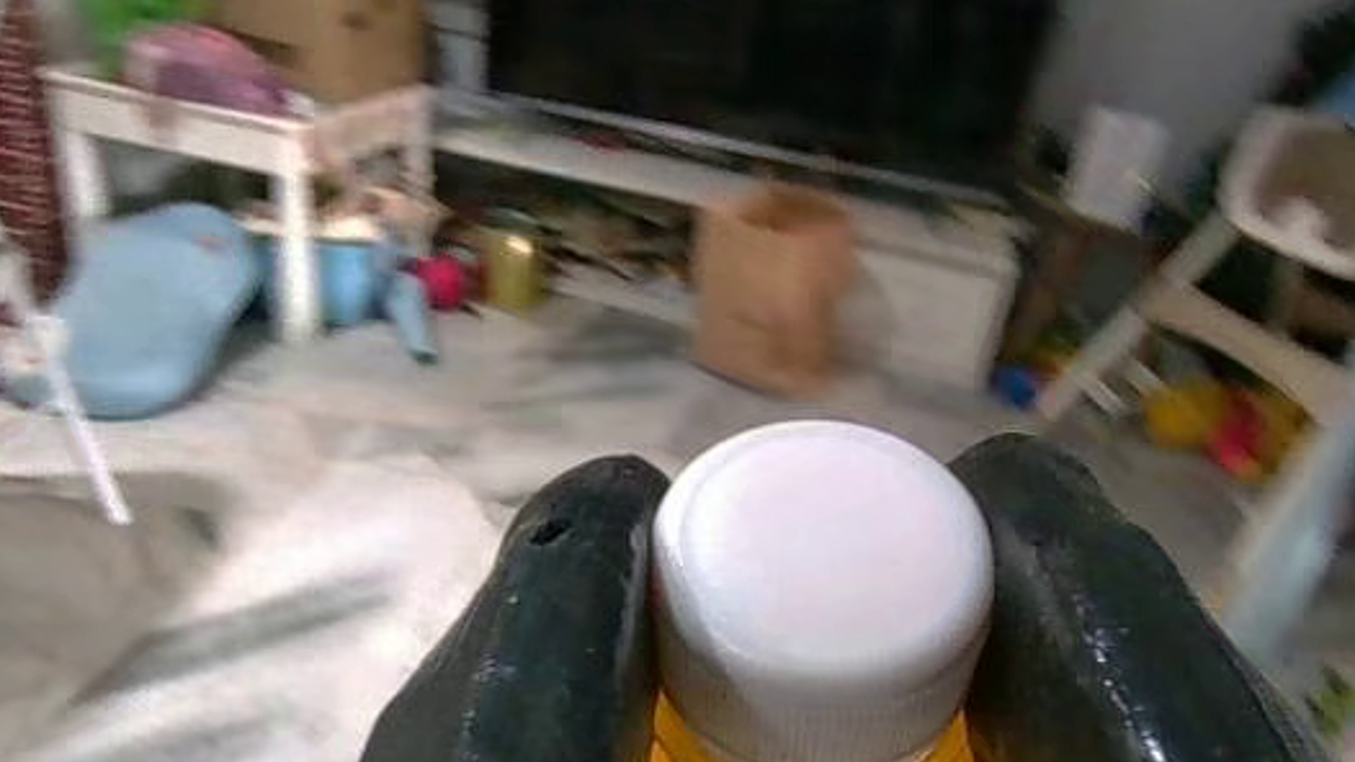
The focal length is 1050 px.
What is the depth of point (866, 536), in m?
0.080
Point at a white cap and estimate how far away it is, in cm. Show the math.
Location: (820, 552)
Opposite edges: (663, 612), (987, 612)
Apparent span = 987 − 663 = 324 px
Physical span ≈ 2.4 cm
Depth = focal length × physical span / apparent span = 1050 × 2.4 / 324 = 7.8 cm
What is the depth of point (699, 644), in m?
0.076
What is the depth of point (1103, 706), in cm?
6.2
